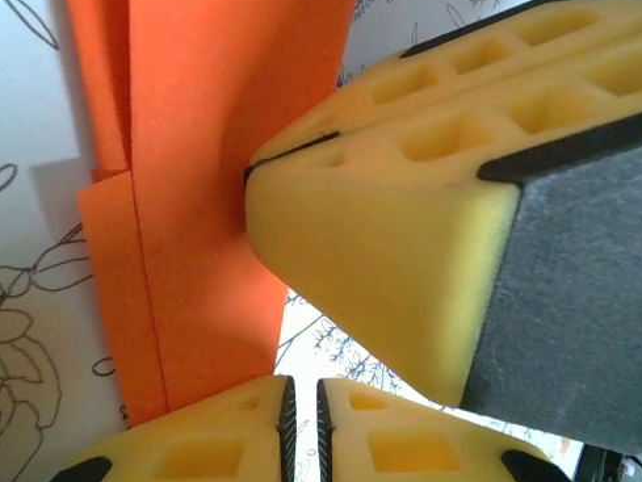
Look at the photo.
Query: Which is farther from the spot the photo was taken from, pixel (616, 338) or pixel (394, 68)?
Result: Pixel (394, 68).
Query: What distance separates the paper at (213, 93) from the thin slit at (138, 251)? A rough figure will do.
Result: Approximately 1 inch.
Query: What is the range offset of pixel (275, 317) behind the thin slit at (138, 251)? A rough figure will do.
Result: Approximately 1 inch.
